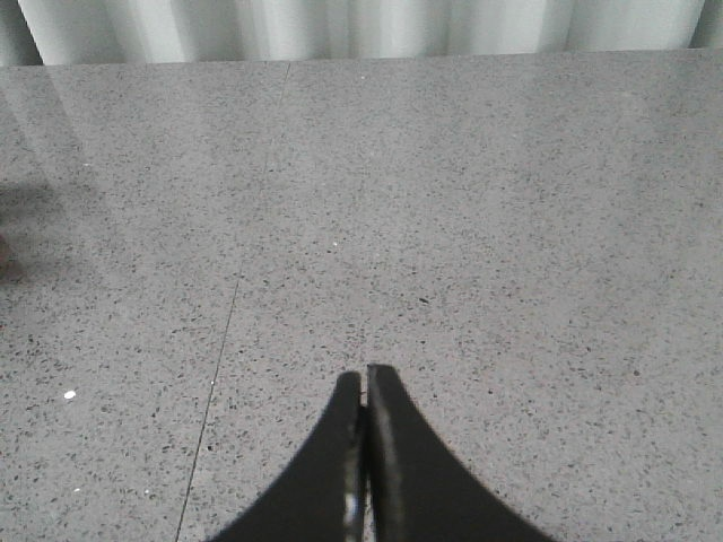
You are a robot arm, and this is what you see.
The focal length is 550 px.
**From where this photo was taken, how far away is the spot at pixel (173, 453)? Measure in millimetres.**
Roughly 285 millimetres

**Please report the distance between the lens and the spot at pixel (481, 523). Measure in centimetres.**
Roughly 6.3 centimetres

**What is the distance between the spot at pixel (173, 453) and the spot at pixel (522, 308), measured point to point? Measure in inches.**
Roughly 8.6 inches

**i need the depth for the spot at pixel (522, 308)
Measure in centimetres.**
Roughly 34.9 centimetres

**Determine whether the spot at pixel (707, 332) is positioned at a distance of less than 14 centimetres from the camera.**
No

